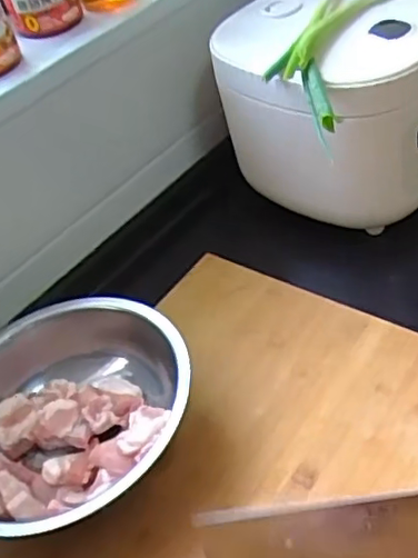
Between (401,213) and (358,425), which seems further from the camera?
(401,213)

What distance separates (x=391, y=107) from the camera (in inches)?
21.38

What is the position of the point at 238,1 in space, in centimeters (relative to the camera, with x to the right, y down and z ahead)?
(3.6, -32.0, 73.4)

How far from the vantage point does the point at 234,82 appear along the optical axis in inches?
24.53

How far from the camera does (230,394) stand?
1.873ft

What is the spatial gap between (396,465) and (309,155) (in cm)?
29.7

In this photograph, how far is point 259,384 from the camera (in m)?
0.569

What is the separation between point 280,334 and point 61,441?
0.677 feet

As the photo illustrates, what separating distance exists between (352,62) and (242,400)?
0.305 metres

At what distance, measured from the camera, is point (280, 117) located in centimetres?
60.2

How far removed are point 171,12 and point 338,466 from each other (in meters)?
0.466

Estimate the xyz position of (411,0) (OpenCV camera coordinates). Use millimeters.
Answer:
(197, -270, 595)

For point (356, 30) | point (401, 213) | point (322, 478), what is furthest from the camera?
point (401, 213)

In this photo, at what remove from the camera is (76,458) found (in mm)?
521

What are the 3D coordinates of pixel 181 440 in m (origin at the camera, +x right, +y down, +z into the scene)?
(-0.019, 0.133, 0.551)

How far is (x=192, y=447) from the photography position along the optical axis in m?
0.544

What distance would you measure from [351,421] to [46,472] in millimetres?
239

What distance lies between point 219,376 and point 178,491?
4.30 inches

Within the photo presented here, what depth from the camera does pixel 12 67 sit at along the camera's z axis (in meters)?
0.620

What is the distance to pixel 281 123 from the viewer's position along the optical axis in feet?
1.996

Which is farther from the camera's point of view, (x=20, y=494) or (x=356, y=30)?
(x=356, y=30)

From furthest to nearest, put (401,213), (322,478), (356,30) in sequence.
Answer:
(401,213)
(356,30)
(322,478)
